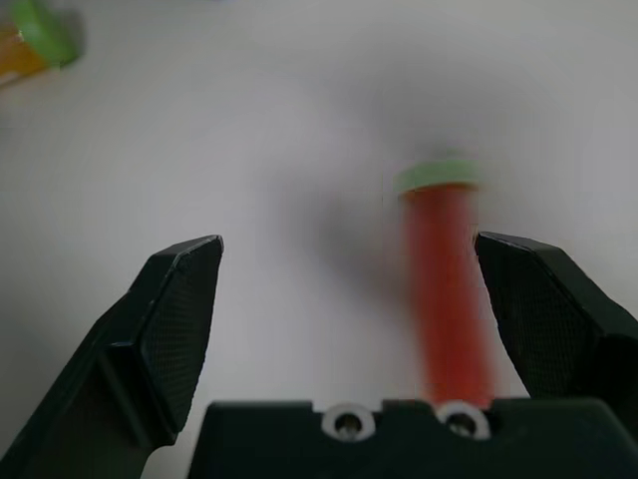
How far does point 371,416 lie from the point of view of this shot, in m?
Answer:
0.06 meters
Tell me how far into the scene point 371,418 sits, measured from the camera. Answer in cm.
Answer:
6 centimeters
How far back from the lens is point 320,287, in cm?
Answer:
18 centimeters
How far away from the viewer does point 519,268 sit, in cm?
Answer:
8 centimeters
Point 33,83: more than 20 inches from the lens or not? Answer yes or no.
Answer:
No
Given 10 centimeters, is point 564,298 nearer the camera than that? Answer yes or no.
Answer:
Yes
